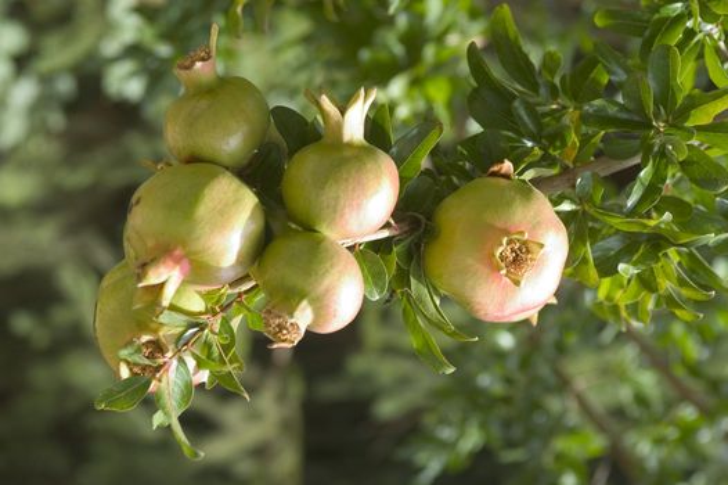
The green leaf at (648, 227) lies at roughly 833 mm from the camera.
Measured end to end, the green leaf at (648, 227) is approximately 74 mm.
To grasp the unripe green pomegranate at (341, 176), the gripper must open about 60 mm.
